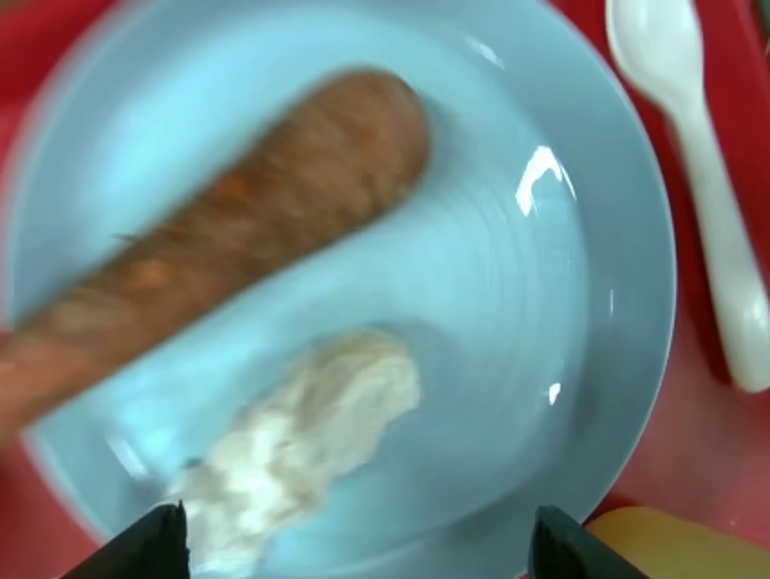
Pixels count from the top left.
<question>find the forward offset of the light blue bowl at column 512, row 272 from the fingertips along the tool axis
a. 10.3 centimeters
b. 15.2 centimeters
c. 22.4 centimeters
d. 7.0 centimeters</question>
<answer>a</answer>
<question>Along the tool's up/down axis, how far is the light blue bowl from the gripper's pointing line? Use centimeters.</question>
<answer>0.7 centimeters up</answer>
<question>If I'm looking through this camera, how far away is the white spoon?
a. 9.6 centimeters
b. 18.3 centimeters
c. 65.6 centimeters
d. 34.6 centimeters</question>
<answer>b</answer>
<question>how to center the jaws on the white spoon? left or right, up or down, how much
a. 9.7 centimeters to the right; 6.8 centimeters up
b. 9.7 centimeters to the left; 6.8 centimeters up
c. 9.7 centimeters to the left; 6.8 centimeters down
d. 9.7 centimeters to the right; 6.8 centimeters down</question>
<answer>a</answer>
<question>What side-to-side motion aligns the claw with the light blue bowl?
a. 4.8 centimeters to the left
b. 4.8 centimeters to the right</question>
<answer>b</answer>
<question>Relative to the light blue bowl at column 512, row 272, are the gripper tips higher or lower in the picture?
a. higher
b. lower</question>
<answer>b</answer>
